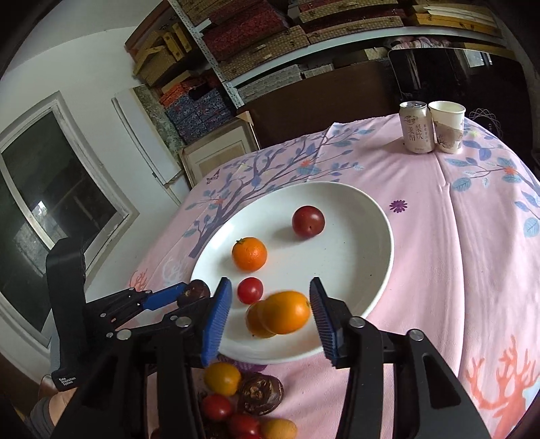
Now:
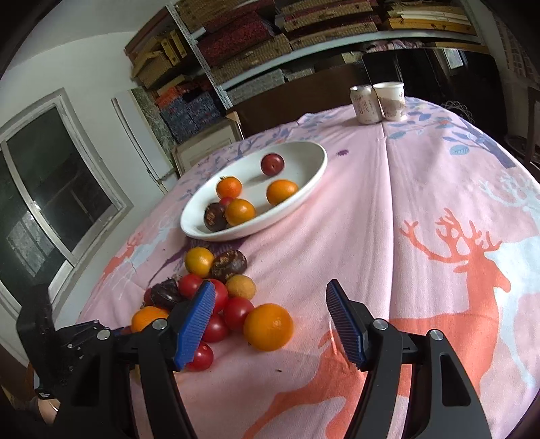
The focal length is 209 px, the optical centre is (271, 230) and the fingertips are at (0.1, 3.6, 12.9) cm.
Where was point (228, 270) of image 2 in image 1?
[262, 408]
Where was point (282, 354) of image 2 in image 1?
out of view
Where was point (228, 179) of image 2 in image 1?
[248, 242]
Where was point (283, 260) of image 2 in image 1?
[329, 396]
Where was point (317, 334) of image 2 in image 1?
out of view
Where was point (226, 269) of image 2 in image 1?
[261, 407]
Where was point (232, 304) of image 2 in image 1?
out of view
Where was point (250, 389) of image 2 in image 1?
out of view
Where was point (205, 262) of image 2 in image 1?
[230, 381]
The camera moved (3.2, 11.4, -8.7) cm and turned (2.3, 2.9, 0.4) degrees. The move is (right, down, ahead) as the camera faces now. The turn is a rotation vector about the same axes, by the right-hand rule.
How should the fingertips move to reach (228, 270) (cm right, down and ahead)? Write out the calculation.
Match in image 1: (262, 408)
Lens distortion: too large to triangulate
Depth ~ 20.8 cm
Right of the camera ~ -4.4 cm
Down from the camera ~ 4.1 cm
From the fingertips = (right, down, depth) - fingertips = (-4.4, 4.1, 20.8) - (0.1, 3.6, 12.9) = (-4.5, 0.5, 7.9) cm
Is that point where the fingertips would close? no
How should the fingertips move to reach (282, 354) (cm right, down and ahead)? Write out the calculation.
Match in image 1: out of view, so can't triangulate
Depth ~ 13.5 cm
Right of the camera ~ 0.8 cm
Down from the camera ~ 9.2 cm
From the fingertips = (right, down, depth) - fingertips = (0.8, 9.2, 13.5) - (0.1, 3.6, 12.9) = (0.7, 5.6, 0.6) cm
Is that point where the fingertips would close? no
